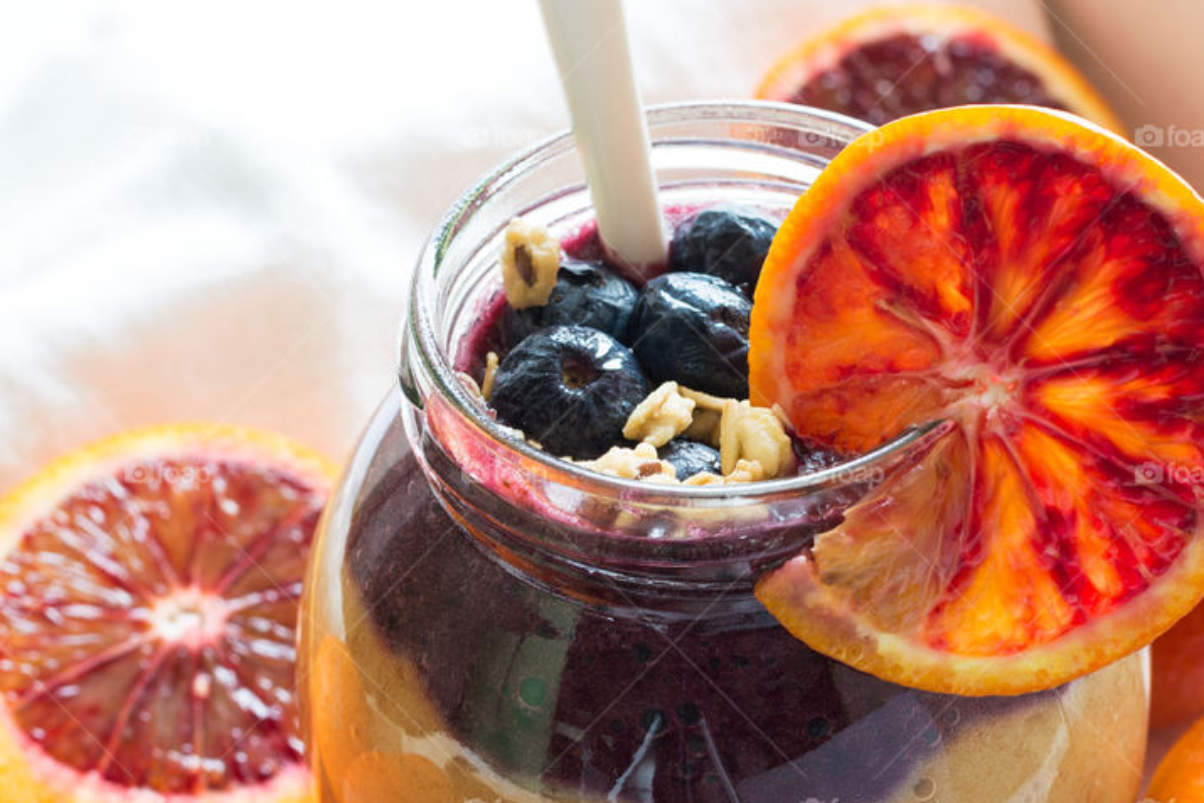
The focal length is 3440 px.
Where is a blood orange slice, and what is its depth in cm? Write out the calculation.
Location: (1012, 396)
Edge pixels: (999, 106), (1026, 689)
Span in the image = √((1026 − 999)² + (689 − 106)²) = 584 px
Real span ≈ 6.5 cm
Depth = focal length × real span ÷ span in the image = 3440 × 6.5 ÷ 584 = 38.3 cm
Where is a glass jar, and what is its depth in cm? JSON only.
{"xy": [681, 776], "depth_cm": 38.5}
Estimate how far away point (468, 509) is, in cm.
39.7
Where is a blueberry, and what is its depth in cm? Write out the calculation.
Location: (568, 389)
Edge pixels: (494, 384), (647, 393)
Span in the image = √((647 − 494)² + (393 − 384)²) = 153 px
Real span ≈ 1.8 cm
Depth = focal length × real span ÷ span in the image = 3440 × 1.8 ÷ 153 = 40.5 cm
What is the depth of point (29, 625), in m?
0.50
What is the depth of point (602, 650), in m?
0.39
